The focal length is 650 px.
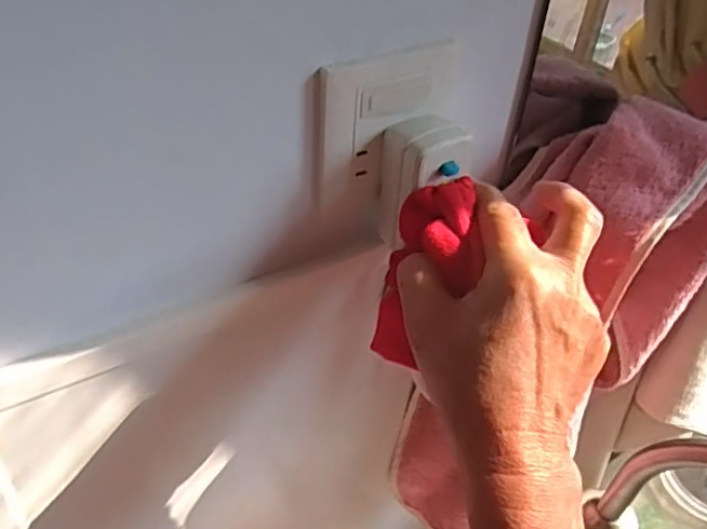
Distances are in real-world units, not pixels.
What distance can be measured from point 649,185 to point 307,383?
0.834ft

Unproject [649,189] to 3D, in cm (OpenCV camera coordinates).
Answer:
(18.3, -4.7, 40.5)

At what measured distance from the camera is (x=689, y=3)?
71.4 cm

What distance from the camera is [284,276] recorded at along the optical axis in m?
0.378

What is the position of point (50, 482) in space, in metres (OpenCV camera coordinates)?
(-0.167, 0.120, 0.359)

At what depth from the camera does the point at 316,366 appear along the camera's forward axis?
0.437 m

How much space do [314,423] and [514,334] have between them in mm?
236

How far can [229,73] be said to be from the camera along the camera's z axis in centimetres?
66.4

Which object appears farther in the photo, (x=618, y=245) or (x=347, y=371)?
(x=347, y=371)

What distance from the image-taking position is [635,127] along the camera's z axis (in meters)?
0.427

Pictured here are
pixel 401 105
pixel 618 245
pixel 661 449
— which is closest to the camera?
pixel 401 105

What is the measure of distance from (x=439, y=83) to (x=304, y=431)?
0.270 m

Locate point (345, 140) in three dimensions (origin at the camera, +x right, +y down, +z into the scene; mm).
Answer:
(-4, -65, 343)

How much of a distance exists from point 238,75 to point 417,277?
1.408 ft

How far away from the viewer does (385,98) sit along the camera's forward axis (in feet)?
1.114

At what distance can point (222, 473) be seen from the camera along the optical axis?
0.450 metres

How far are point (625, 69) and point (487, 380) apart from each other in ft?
2.159

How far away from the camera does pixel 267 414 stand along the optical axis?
0.438 meters

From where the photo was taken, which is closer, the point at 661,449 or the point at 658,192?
the point at 658,192

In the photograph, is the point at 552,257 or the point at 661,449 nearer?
the point at 552,257

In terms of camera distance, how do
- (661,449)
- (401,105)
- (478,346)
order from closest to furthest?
(478,346) → (401,105) → (661,449)

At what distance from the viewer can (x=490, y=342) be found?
0.947ft

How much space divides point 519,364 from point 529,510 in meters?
0.061
